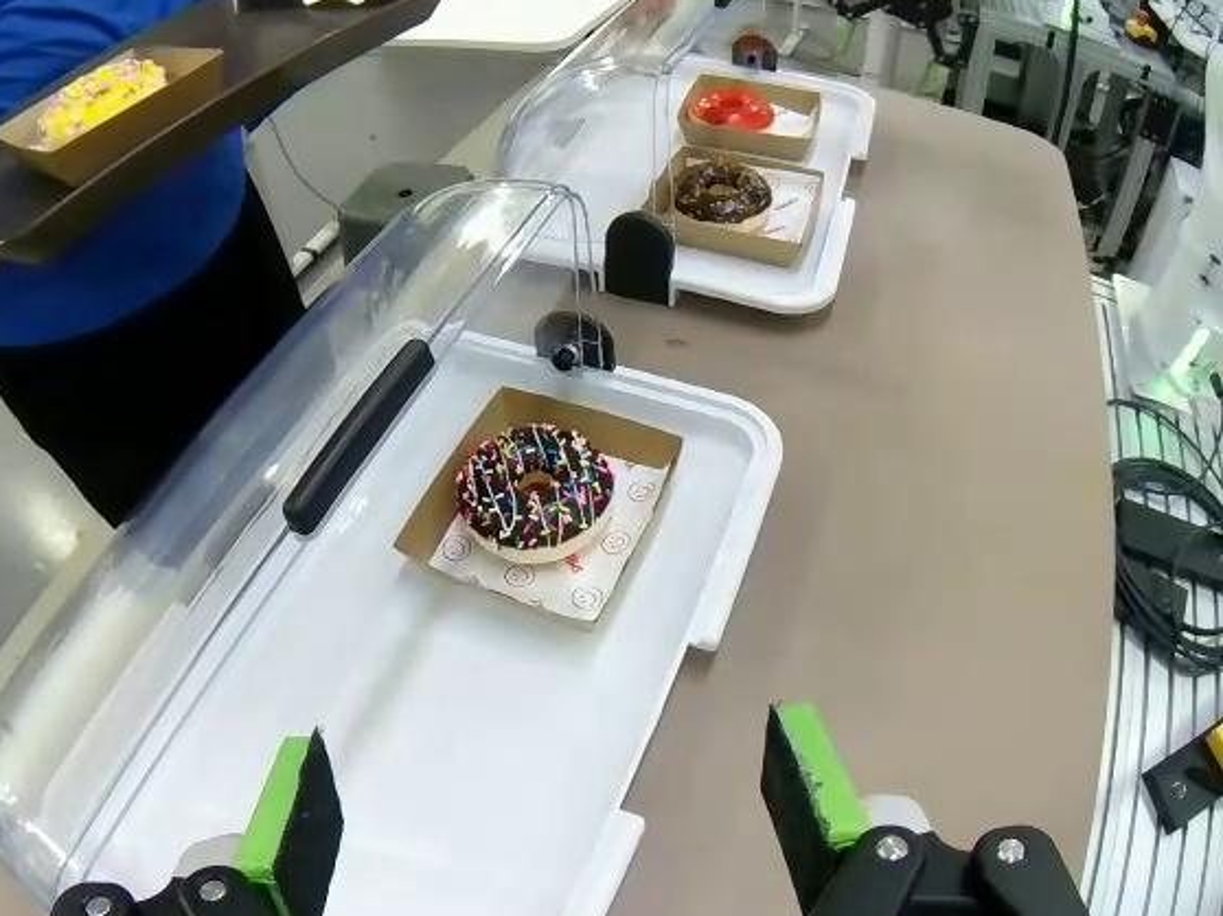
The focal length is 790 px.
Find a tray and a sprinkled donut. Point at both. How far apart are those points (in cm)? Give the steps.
Tray: at (485, 724), depth ≈ 41.9 cm
Sprinkled donut: at (533, 489), depth ≈ 46.5 cm
Difference in the image plane ≈ 13.0 cm
Depth difference = 46.5 - 41.9 = 4.6 cm
Distance = sqrt(difference in the image plane^2 + depth difference^2) = sqrt(13.0^2 + 4.6^2) = 13.8 cm
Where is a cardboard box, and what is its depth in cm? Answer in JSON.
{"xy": [768, 242], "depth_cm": 60.7}
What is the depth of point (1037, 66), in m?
1.830
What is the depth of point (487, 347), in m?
0.566
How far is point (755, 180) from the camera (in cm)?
65.4
